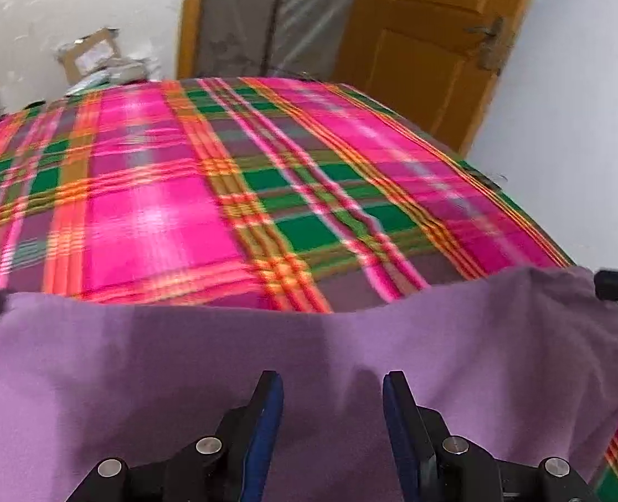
Looking at this photo, what's the depth of point (299, 67)? In centimeters, please. Answer in JSON.
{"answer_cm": 162.8}
Does point (364, 3) sit beyond the 72 cm mark from the camera? Answer in JSON.
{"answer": true}
Determine whether point (231, 51) is located at a distance greater than 300 cm from the camera. Answer in JSON.
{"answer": false}
Tell me the distance from the viewpoint to point (530, 429). In centimeters, please. Answer in JSON.
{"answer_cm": 13.0}
